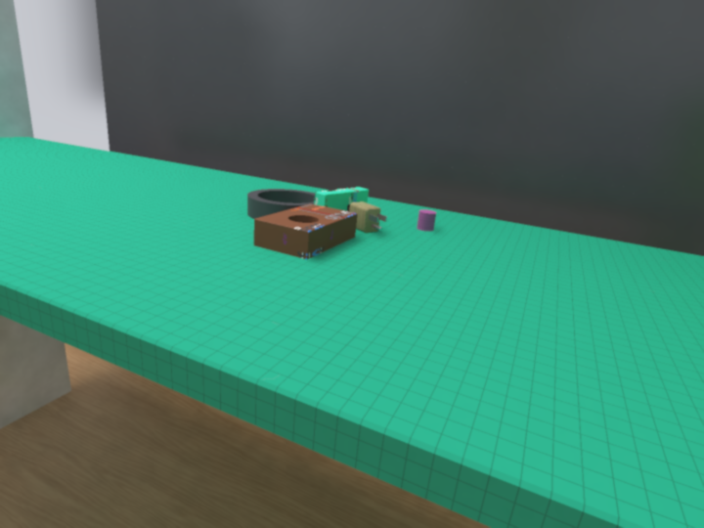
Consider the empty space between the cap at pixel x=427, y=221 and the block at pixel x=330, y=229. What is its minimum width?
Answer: 9.9cm
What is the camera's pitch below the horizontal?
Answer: 20 deg
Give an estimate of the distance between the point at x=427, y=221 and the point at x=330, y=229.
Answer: 15.9cm
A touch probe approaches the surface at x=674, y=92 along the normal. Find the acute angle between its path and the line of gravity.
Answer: 90 deg
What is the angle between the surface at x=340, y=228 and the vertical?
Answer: 0 deg
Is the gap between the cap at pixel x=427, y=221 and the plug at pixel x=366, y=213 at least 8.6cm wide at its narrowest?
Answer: no
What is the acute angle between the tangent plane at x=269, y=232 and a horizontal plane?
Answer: 90 deg
